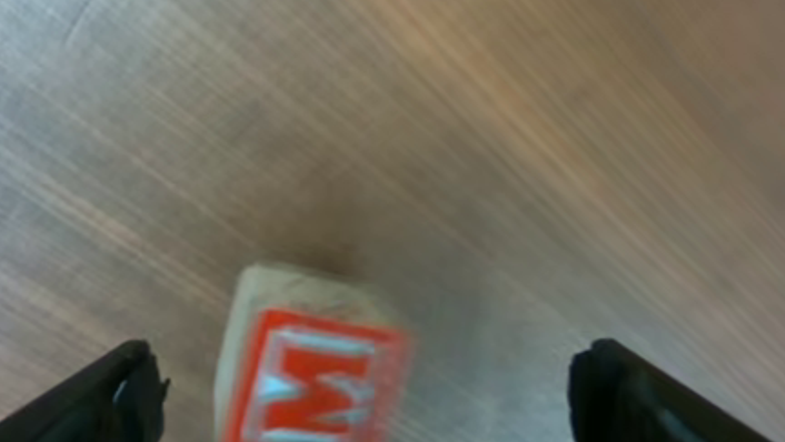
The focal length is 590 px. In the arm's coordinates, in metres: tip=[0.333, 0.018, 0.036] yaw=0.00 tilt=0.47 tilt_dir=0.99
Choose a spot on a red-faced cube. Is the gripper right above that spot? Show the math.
Red-faced cube: pixel (320, 386)
Where the gripper would land: (343, 328)
Offset right in the image: about -0.005 m
Offset up in the image: about -0.012 m
Image right, in the arm's axes = (cos(yaw), sin(yaw)) = (cos(0.00), sin(0.00)) = (1.000, 0.000)
Image up, in the arm's axes = (-sin(yaw), cos(yaw)) = (0.000, 1.000)
Move = offset right * image right + offset up * image up = -0.005 * (1.000, 0.000) + (-0.012) * (0.000, 1.000) = (-0.005, -0.012) m
New position = tip + move = (0.333, 0.018) + (-0.005, -0.012) = (0.328, 0.006) m
Distance to move = sqrt((-0.005)^2 + (-0.012)^2) = 0.013 m
Lined up (within 0.02 m)? 0.013 < 0.02, so yes
